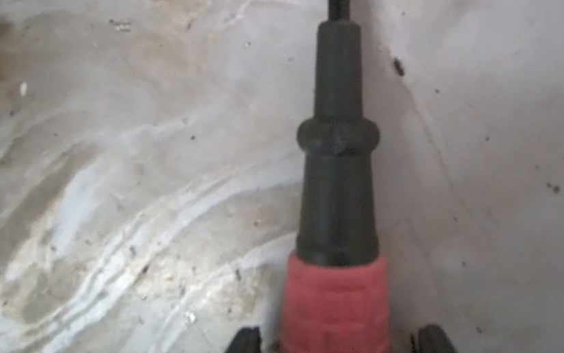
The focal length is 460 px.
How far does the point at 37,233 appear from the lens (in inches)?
4.71

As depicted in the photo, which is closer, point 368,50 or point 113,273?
point 368,50

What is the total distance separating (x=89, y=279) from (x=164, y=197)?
26mm

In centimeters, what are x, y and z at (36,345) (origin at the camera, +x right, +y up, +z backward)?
(-5.7, -3.6, -12.6)

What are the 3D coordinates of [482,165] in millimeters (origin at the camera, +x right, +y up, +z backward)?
(42, 2, -92)

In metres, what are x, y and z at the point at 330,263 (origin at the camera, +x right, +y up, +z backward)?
(0.009, -0.014, -0.087)

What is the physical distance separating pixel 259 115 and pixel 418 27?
3.8 centimetres

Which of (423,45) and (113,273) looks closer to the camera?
(423,45)

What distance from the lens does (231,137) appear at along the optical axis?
0.339 feet

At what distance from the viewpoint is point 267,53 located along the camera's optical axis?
3.84 inches

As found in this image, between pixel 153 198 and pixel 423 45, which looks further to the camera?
pixel 153 198

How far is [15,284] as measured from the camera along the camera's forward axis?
124mm

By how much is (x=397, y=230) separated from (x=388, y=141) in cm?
1.8

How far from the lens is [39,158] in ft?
0.38

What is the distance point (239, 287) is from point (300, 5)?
0.06 metres

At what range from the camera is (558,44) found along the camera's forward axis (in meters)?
0.08

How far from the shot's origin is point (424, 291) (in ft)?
0.33

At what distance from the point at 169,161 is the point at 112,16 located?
0.03 m

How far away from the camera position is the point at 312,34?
0.309 ft

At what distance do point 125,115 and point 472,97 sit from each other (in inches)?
3.00

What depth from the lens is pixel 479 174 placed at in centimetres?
9.2
